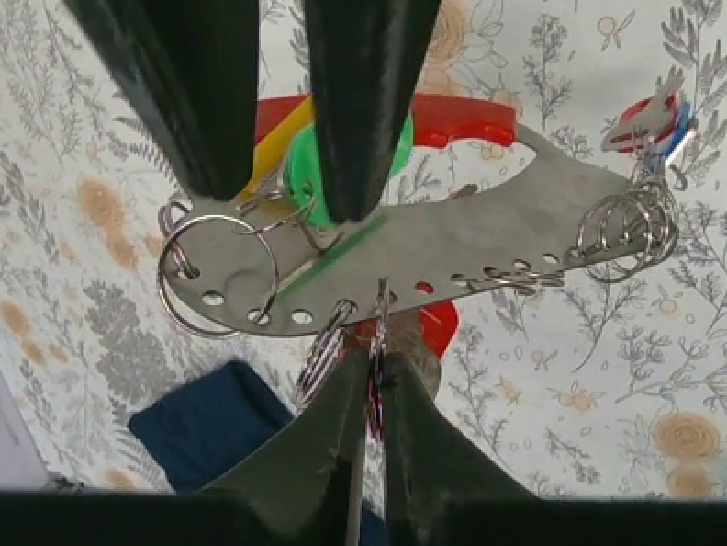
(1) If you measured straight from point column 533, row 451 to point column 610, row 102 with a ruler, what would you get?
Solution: Roughly 25.4 centimeters
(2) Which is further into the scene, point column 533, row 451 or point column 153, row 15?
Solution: Point column 533, row 451
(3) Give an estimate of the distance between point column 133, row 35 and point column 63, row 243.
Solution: Roughly 58.3 centimeters
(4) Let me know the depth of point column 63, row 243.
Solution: Roughly 60.7 centimeters
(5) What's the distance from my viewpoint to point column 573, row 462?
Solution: Roughly 48.6 centimeters
